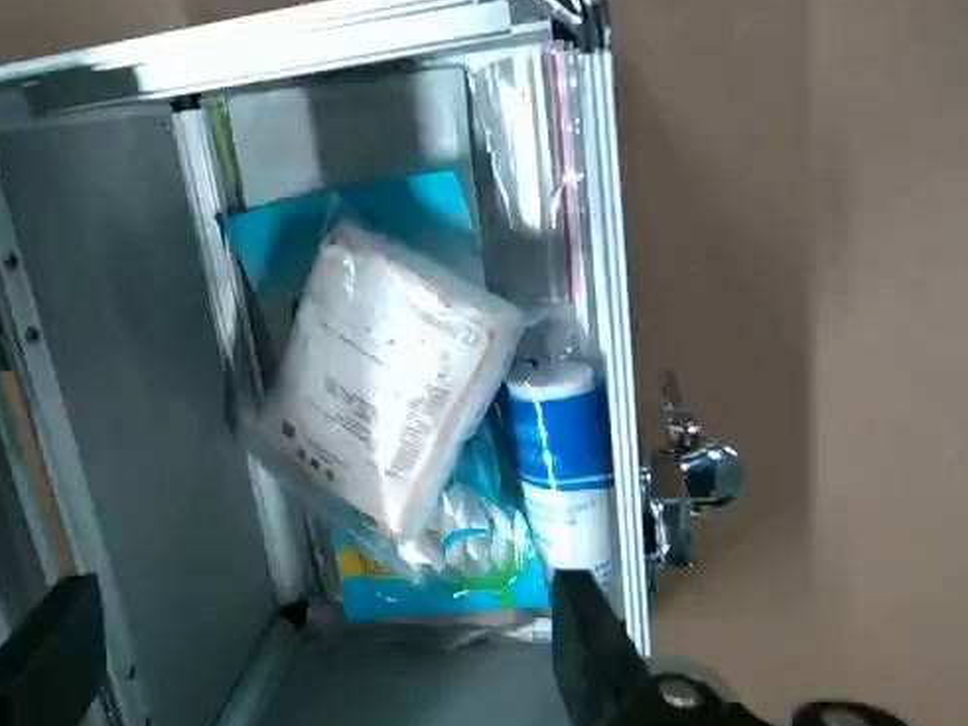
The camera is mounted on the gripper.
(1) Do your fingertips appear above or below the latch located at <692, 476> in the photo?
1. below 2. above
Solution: 1
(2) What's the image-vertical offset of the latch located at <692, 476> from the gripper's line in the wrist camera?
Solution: Up 1.0 centimetres.
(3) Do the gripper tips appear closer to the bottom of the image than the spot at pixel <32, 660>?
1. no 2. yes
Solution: 1
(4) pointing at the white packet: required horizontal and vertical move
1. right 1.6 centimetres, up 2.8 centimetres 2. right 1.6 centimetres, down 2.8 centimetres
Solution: 1
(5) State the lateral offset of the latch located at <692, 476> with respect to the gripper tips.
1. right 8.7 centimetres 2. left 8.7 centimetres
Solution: 1
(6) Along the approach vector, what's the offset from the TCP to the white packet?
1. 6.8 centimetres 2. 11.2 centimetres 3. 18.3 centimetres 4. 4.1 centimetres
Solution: 2
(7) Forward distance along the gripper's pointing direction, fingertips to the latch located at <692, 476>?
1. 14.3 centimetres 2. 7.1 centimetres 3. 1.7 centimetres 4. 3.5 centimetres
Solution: 4
